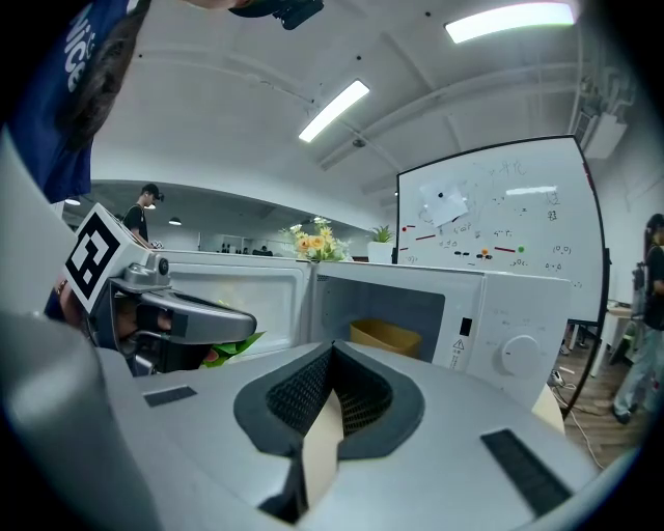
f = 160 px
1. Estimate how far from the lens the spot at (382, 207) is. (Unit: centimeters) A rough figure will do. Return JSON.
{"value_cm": 494}
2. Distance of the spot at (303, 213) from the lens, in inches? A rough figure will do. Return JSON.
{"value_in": 142}
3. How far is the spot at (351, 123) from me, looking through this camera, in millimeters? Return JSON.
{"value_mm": 2170}
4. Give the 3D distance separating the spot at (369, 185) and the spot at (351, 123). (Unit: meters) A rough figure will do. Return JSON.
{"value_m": 2.11}
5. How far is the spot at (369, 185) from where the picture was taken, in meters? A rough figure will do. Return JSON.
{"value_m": 4.14}
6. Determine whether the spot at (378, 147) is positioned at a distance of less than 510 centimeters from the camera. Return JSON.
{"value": true}
